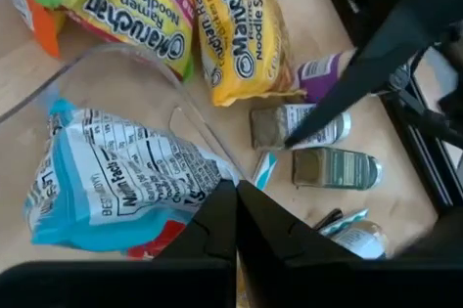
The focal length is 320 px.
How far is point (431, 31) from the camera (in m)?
0.107
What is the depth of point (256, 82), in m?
0.257
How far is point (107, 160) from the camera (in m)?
0.109
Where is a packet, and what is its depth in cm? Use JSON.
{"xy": [127, 179], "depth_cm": 10.5}
